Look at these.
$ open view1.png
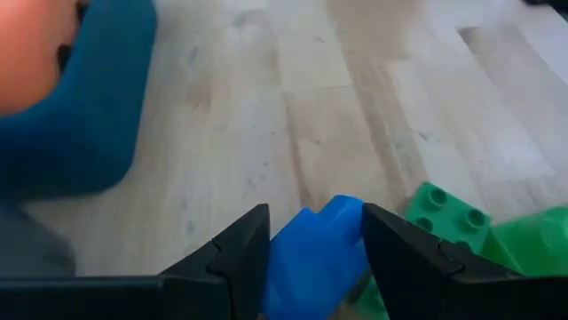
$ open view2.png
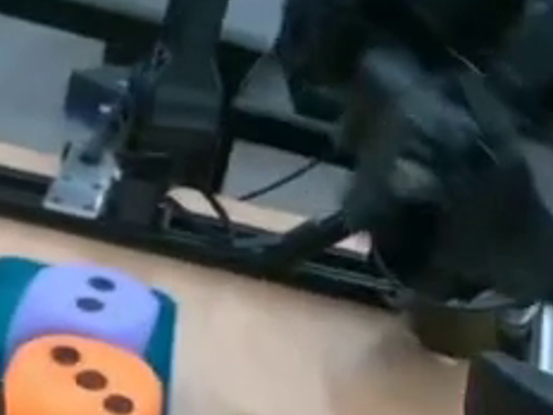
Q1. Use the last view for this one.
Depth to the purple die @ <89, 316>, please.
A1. 426 mm

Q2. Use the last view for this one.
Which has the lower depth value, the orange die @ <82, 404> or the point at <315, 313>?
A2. the orange die @ <82, 404>

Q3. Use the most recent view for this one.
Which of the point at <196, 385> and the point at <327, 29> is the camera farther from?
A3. the point at <196, 385>

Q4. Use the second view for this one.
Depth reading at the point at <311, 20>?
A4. 434 mm

